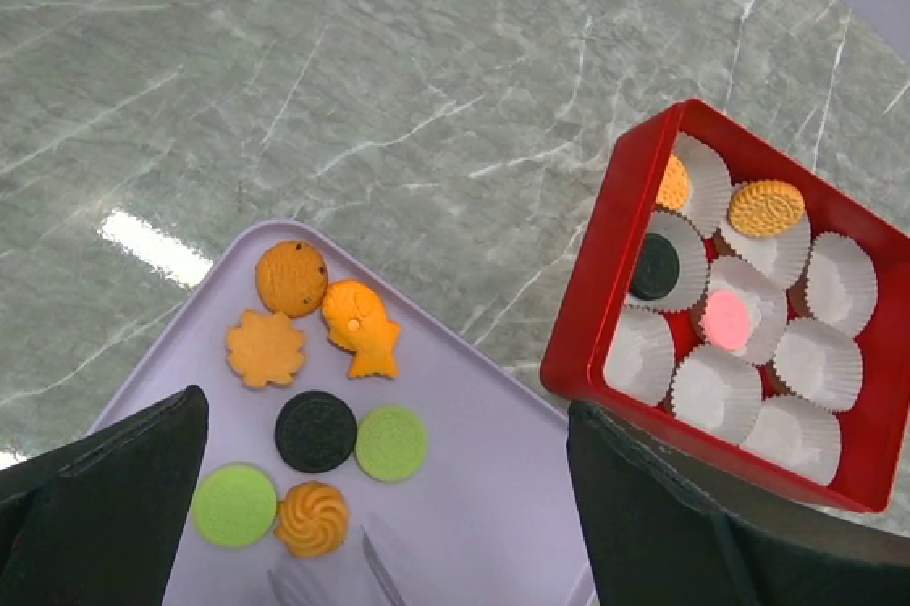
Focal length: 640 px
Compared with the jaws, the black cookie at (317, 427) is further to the left in the image.
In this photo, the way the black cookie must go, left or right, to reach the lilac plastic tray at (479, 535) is right.
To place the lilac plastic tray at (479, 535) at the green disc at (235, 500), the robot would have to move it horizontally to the left in the image.
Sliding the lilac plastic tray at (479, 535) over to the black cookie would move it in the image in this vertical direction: up.
